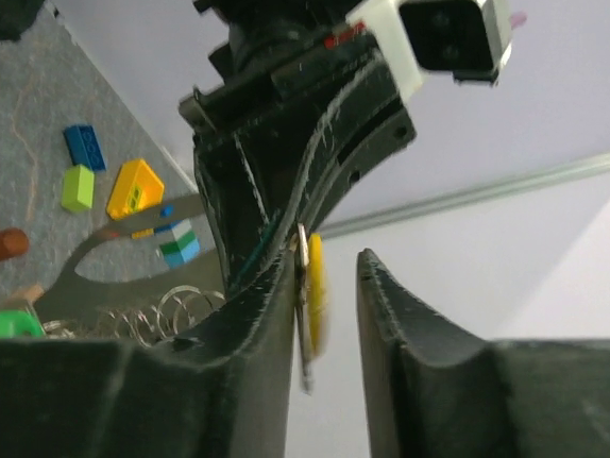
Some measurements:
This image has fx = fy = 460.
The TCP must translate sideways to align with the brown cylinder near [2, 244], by 30.7 centimeters left.
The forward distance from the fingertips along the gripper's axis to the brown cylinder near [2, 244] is 15.9 centimeters.
